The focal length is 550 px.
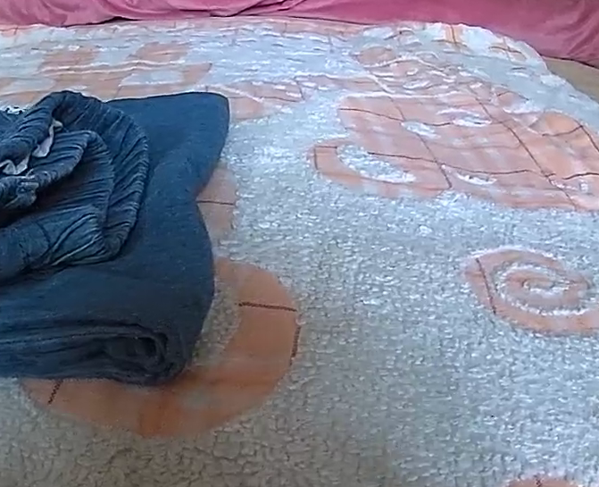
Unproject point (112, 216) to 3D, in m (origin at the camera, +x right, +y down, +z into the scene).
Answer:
(-0.076, -0.012, 0.216)

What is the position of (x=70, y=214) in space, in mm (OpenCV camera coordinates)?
(-87, -13, 198)

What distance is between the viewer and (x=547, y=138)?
0.38 m

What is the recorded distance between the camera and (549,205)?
29.4 centimetres

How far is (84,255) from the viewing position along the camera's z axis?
0.20 metres

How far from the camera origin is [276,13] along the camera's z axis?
79.2 centimetres

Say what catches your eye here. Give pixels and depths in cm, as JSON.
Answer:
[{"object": "pants", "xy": [8, 241], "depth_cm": 18.2}]

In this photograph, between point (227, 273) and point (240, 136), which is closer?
point (227, 273)

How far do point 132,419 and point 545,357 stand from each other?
0.471 feet

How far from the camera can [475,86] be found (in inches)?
18.93

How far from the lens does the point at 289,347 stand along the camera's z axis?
0.18 metres

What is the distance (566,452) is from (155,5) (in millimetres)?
819

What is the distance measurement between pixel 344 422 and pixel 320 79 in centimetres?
36.4

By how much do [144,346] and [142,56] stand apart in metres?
0.46

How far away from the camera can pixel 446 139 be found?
1.196ft

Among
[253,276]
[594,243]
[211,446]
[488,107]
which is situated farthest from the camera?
[488,107]

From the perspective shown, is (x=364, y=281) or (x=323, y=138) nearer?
(x=364, y=281)

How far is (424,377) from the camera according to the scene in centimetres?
17.2
